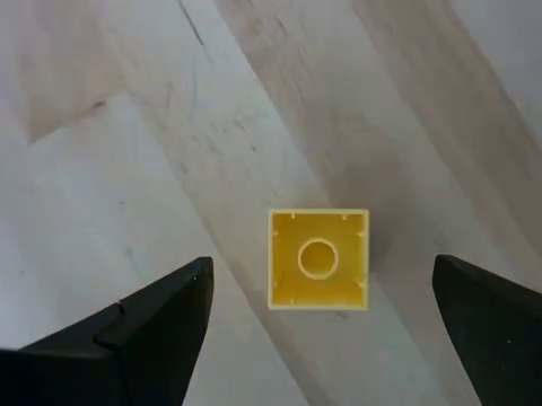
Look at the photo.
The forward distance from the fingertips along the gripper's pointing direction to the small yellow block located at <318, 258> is 11 mm.
